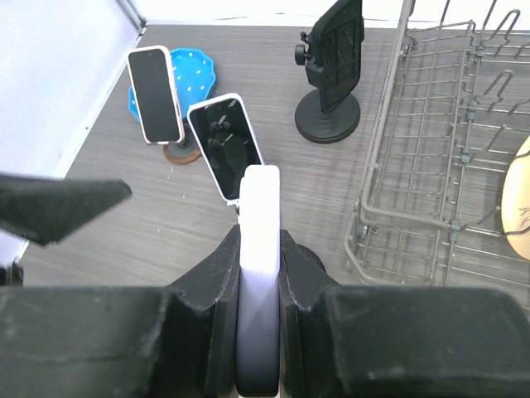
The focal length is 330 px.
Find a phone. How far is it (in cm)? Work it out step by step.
Location: (150, 64)
Endpoints: (146, 47), (164, 143)
Apparent size = sqrt((164 - 146)**2 + (143 - 47)**2) = 98 px
Real size ~ 14.9 cm
Depth = focal length * real size / apparent size = 330 * 14.9 / 98 = 50.2 cm
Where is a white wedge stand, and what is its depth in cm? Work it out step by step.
Location: (258, 308)
Endpoints: (240, 275), (278, 275)
Apparent size = 278 - 240 = 38 px
Real size ~ 1.1 cm
Depth = focal length * real size / apparent size = 330 * 1.1 / 38 = 9.6 cm
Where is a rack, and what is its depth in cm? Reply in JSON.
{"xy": [451, 128], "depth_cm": 46.0}
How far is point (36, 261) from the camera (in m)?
0.603
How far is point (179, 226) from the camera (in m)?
0.555
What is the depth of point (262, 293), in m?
0.094
